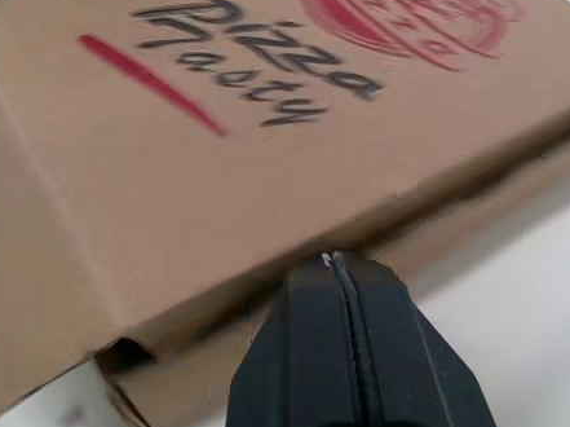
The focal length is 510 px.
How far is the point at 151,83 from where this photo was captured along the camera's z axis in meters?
0.135

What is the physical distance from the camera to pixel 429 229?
131 millimetres

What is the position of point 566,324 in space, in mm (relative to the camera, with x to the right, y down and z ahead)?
(86, 34, 152)

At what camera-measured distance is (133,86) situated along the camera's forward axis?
0.437 ft

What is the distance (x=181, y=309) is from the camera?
88mm

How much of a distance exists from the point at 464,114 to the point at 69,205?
0.328 feet

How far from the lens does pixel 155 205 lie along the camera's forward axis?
0.103 metres

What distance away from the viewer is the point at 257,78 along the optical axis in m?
0.140

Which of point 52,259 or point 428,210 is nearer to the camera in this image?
point 52,259

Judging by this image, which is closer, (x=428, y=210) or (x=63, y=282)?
(x=63, y=282)

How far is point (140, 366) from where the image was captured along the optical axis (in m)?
0.094

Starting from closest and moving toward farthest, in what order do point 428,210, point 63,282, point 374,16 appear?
point 63,282 → point 428,210 → point 374,16

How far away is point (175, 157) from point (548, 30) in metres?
0.137

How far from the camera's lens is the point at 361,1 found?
17.5 centimetres

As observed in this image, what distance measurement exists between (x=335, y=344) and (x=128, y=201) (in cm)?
5.7

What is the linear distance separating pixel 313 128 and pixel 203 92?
1.23 inches

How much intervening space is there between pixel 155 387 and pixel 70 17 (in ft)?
0.383

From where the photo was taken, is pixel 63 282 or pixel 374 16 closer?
pixel 63 282

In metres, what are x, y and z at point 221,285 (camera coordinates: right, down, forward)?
(-0.011, 0.013, 0.091)

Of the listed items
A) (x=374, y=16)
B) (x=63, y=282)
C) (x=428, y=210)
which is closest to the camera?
(x=63, y=282)

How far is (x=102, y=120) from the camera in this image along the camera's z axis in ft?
0.401

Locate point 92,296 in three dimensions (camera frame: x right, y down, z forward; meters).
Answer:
(-0.033, 0.014, 0.087)

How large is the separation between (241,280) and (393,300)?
0.101 feet
